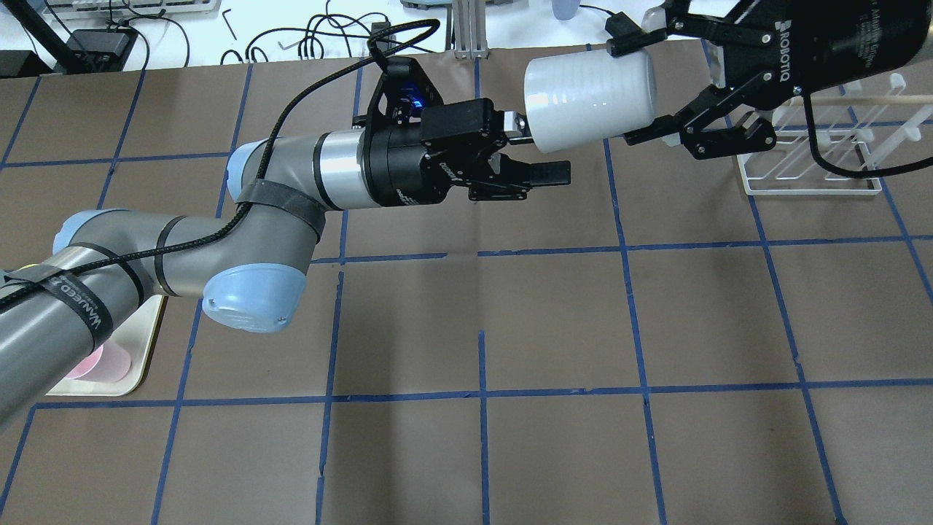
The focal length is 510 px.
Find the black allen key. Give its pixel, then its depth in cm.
(224, 14), 129.0 cm
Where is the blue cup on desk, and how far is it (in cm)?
(564, 10), 119.0 cm
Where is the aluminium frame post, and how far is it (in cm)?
(470, 20), 97.9 cm
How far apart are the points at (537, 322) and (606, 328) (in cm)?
11.0
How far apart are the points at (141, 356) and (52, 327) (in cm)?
54.1
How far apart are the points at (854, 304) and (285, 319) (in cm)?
85.6
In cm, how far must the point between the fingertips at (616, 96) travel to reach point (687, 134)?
6.0
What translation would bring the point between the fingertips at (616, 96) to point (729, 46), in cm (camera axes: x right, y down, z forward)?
6.7, -2.4, -3.2
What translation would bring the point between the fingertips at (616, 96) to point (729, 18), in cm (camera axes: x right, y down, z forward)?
6.6, -4.1, -3.5
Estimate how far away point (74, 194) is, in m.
0.989
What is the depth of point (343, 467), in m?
0.750
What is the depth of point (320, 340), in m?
0.835
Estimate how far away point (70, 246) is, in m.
0.415
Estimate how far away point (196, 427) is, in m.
0.790
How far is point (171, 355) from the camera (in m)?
0.837
